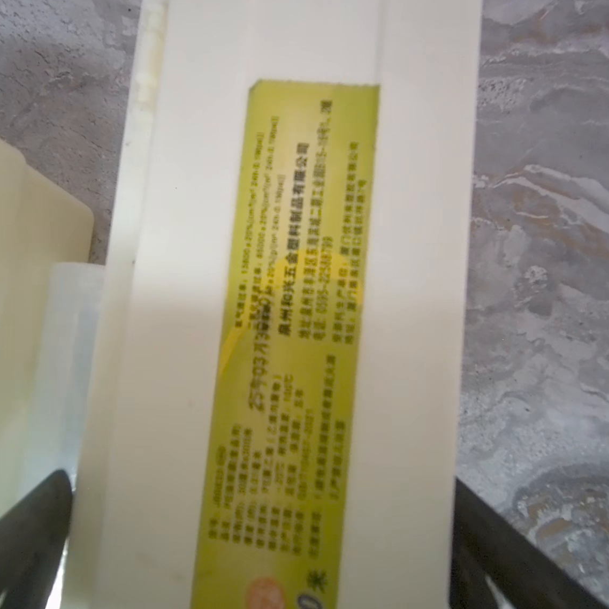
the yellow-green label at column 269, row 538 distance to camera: 3.0 inches
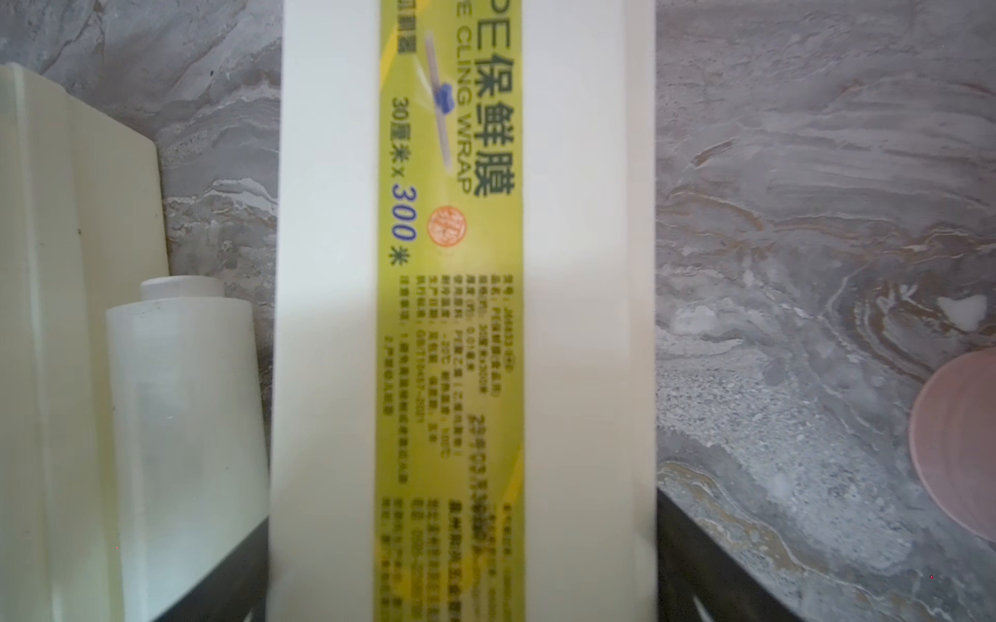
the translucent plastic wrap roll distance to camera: 7.3 inches
